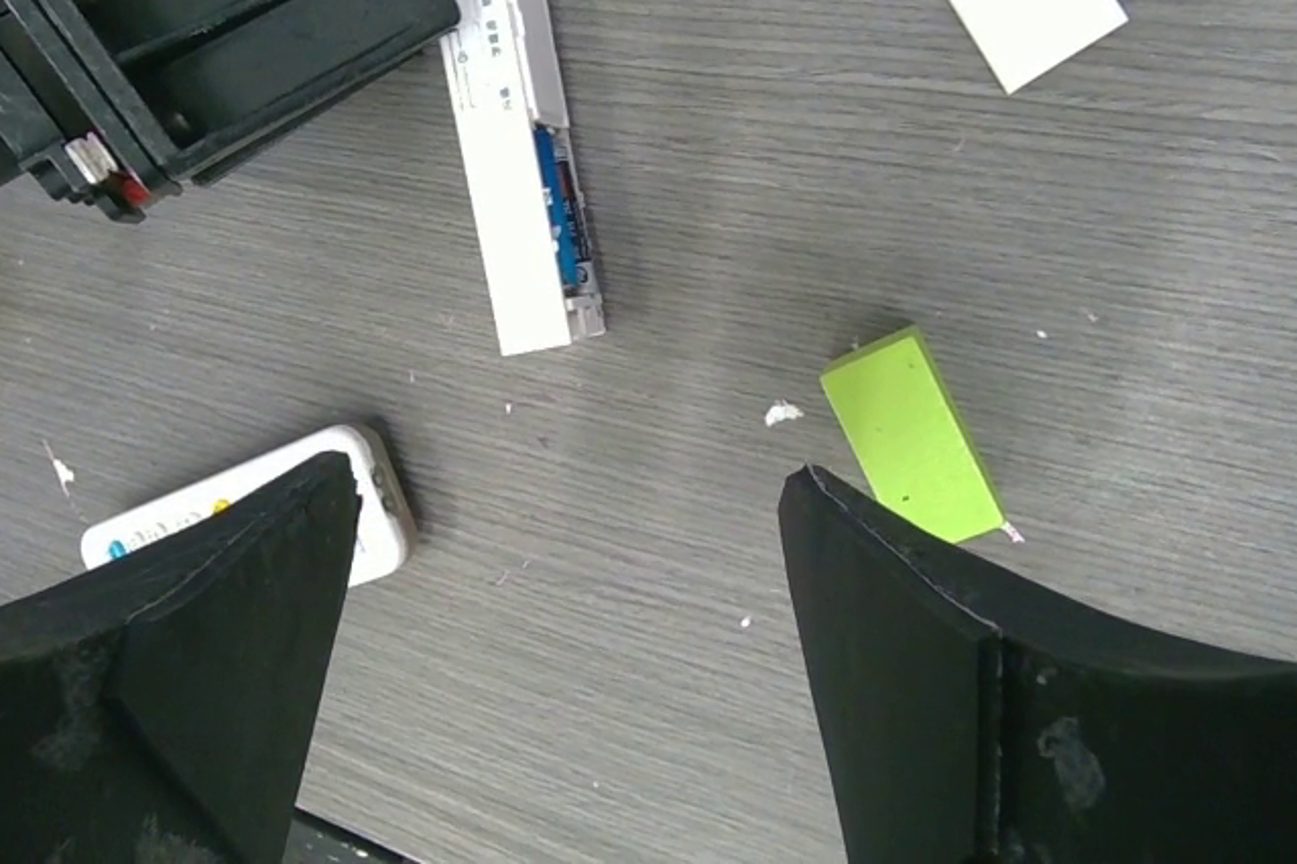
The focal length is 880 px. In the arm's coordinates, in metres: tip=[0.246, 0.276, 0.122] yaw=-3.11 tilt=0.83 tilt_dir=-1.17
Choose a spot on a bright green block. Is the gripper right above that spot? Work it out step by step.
Bright green block: pixel (887, 395)
Spot straight below the gripper: (715, 397)
Offset right in the image ≈ 0.047 m
Offset up in the image ≈ 0.007 m
Image right, in the arm's axes = (cos(yaw), sin(yaw)) = (cos(-3.11), sin(-3.11)) = (-1.000, -0.032)
Image up, in the arm's axes = (-sin(yaw), cos(yaw)) = (0.032, -1.000)
Move = offset right × image right + offset up × image up = 0.047 × (-1.000, -0.032) + 0.007 × (0.032, -1.000) = (-0.047, -0.009) m
Target = tip + move = (0.246, 0.276) + (-0.047, -0.009) = (0.199, 0.267) m
Length of the move = √((-0.047)² + (-0.009)²) = 0.048 m
Lined up (within 0.02 m)? 0.048 ≥ 0.02, so no
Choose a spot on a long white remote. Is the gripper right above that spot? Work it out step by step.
Long white remote: pixel (397, 533)
Spot straight below the gripper: (715, 397)
Offset right in the image ≈ -0.093 m
Offset up in the image ≈ -0.045 m
Image right, in the arm's axes = (cos(yaw), sin(yaw)) = (cos(-3.11), sin(-3.11)) = (-1.000, -0.032)
Image up, in the arm's axes = (-sin(yaw), cos(yaw)) = (0.032, -1.000)
Move = offset right × image right + offset up × image up = -0.093 × (-1.000, -0.032) + (-0.045) × (0.032, -1.000) = (0.092, 0.048) m
Target = tip + move = (0.246, 0.276) + (0.092, 0.048) = (0.338, 0.324) m
Length of the move = √(0.092² + 0.048²) = 0.104 m
Lined up (within 0.02 m)? 0.104 ≥ 0.02, so no
